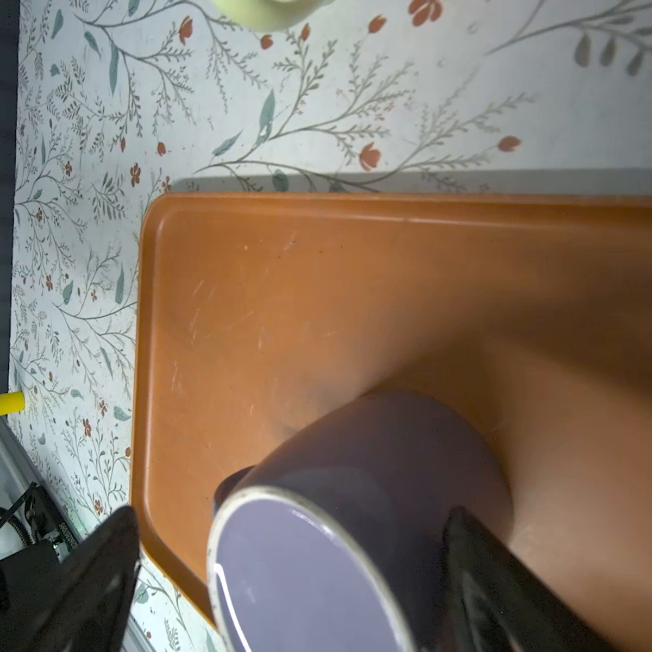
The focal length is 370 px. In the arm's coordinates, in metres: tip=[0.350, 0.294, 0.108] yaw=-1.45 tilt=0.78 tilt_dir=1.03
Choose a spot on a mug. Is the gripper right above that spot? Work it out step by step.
Mug: at (326, 546)
Going straight down, the gripper lands at: (301, 515)
Offset right in the picture ≈ 0.007 m
Offset up in the picture ≈ -0.005 m
Picture right, in the arm's axes = (cos(yaw), sin(yaw)) = (cos(-1.45), sin(-1.45)) = (0.121, -0.993)
Picture up, in the arm's axes = (-sin(yaw), cos(yaw)) = (0.993, 0.121)
Move = offset right × picture right + offset up × picture up = 0.007 × (0.121, -0.993) + (-0.005) × (0.993, 0.121) = (-0.004, -0.008) m
New position = tip + move = (0.350, 0.294) + (-0.004, -0.008) = (0.346, 0.286) m
Distance to move = √((-0.004)² + (-0.008)²) = 0.009 m
Lined up (within 0.02 m)? 0.009 < 0.02, so yes
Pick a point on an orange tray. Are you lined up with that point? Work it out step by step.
Orange tray: at (620, 331)
Going straight down, the gripper lands at: (301, 515)
Offset right in the picture ≈ 0.071 m
Offset up in the picture ≈ 0.046 m
Picture right, in the arm's axes = (cos(yaw), sin(yaw)) = (cos(-1.45), sin(-1.45)) = (0.121, -0.993)
Picture up, in the arm's axes = (-sin(yaw), cos(yaw)) = (0.993, 0.121)
Move = offset right × picture right + offset up × picture up = 0.071 × (0.121, -0.993) + 0.046 × (0.993, 0.121) = (0.054, -0.065) m
New position = tip + move = (0.350, 0.294) + (0.054, -0.065) = (0.404, 0.229) m
Distance to move = √(0.054² + (-0.065)²) = 0.085 m
Lined up (within 0.02 m)? 0.085 ≥ 0.02, so no
